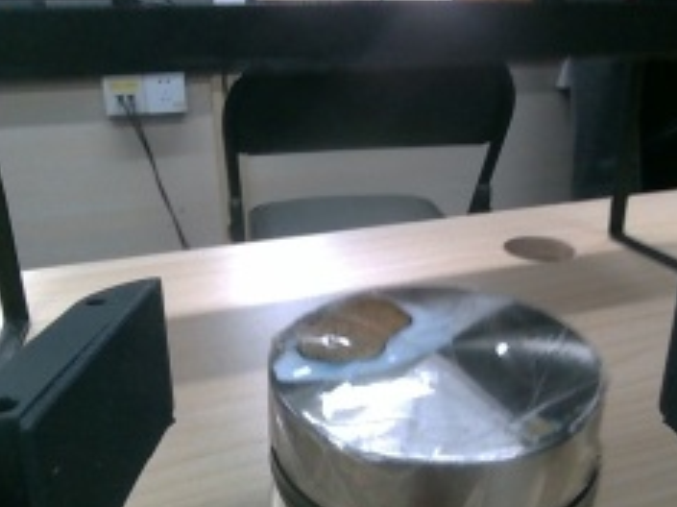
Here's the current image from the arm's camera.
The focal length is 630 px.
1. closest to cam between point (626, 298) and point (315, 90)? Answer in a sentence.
I'd say point (626, 298).
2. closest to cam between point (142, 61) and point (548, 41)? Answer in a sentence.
I'd say point (142, 61).
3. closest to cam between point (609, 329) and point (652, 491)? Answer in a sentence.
I'd say point (652, 491).
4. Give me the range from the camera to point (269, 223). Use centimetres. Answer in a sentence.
It's about 120.6 centimeters away.
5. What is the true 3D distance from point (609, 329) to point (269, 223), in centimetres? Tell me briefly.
Around 90.9 centimeters.
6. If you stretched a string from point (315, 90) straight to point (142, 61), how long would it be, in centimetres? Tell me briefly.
74.8 centimeters
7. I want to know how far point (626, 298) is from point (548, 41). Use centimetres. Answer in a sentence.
It comes to 24.0 centimeters.
